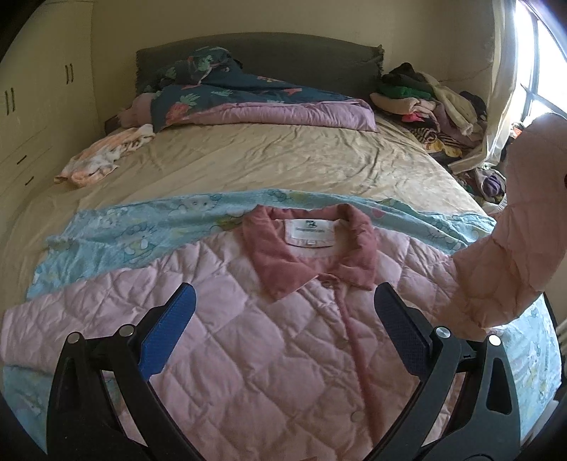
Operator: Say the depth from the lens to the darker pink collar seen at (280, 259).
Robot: Approx. 32.8 cm
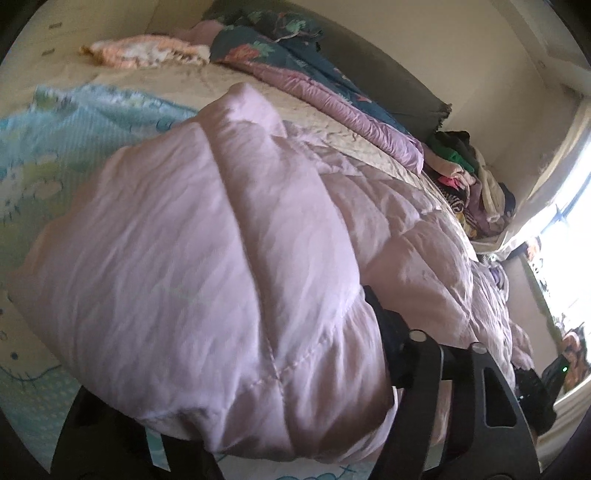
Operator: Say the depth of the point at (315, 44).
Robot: Approx. 105.4 cm
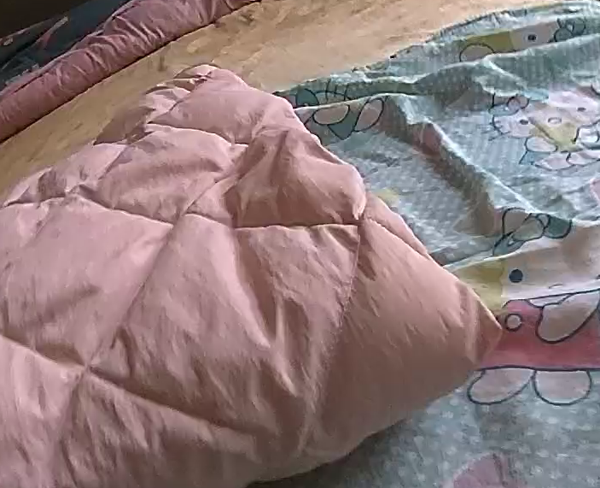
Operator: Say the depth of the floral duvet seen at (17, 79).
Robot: Approx. 105.0 cm
